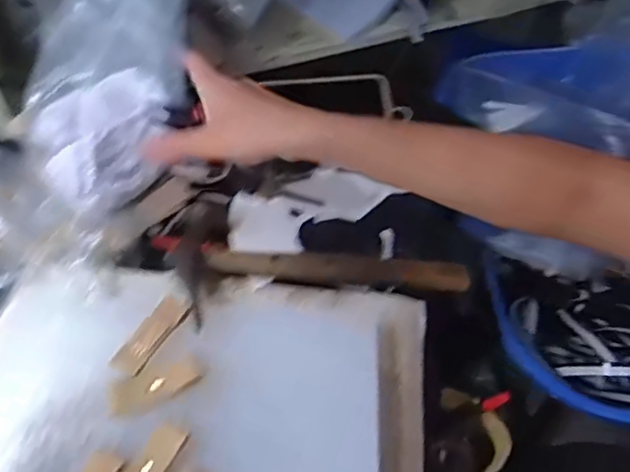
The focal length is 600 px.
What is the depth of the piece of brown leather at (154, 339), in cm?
41.1
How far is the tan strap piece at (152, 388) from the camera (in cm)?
38.9
